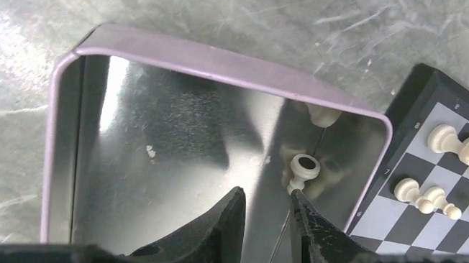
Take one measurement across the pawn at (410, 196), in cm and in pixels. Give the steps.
Real size ≈ 2.3 cm
Opposite edges: (400, 181), (423, 213)
Apparent size = √((423 - 400)² + (213 - 181)²) = 39 px
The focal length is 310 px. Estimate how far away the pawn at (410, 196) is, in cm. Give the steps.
Distance from the camera = focal length × real size / apparent size = 310 × 2.3 / 39 = 18.3 cm
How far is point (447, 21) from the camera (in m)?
0.169
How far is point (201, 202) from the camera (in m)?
0.167
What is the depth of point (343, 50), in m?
0.155
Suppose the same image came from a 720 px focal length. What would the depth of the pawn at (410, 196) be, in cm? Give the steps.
Distance from the camera = focal length × real size / apparent size = 720 × 2.3 / 39 = 42.5 cm
